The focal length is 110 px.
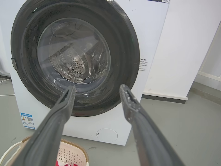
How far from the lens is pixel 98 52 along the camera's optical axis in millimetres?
454

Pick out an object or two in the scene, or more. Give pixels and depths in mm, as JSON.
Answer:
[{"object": "basket", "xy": [71, 153], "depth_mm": 489}]

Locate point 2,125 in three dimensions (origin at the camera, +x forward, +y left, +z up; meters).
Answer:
(0.642, 0.708, -0.283)

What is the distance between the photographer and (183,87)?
1.15 meters

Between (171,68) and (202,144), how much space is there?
59.7cm

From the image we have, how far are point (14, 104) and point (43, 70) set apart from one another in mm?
657

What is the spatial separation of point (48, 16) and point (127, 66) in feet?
1.09

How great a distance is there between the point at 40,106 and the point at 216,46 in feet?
5.16

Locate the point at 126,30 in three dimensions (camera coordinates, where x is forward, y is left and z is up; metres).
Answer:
(0.352, -0.048, 0.161)

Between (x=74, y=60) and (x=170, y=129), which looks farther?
(x=170, y=129)

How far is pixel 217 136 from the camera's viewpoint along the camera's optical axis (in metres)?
0.89

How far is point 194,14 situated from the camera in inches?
34.49

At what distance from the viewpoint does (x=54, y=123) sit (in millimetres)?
70

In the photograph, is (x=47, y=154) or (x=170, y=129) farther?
(x=170, y=129)

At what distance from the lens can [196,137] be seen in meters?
0.85

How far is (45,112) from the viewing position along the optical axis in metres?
0.56

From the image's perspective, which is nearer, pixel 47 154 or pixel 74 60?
pixel 47 154

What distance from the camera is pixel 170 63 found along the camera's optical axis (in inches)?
41.02
